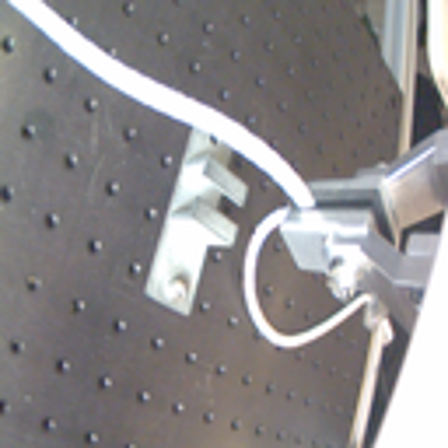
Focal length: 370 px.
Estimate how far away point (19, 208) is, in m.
0.162
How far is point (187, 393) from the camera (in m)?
0.221
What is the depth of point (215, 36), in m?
0.234
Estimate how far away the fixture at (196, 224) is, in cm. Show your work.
Real size ≈ 3.8 cm
Opposite edges: (169, 216), (236, 236)
Apparent size = √((236 − 169)² + (236 − 216)²) = 70 px
Distance from the camera = focal length × real size ÷ apparent size = 370 × 3.8 ÷ 70 = 20.1 cm
